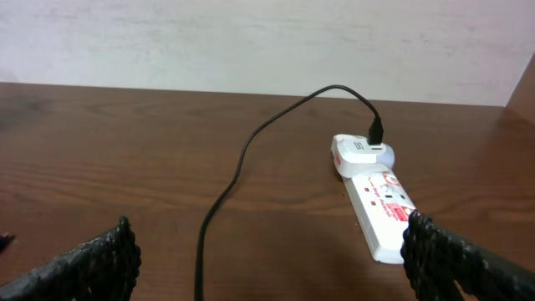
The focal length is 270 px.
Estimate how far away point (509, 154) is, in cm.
44.6
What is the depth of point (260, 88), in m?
0.600
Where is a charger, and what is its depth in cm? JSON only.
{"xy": [383, 206], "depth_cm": 29.2}
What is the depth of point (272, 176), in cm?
37.0
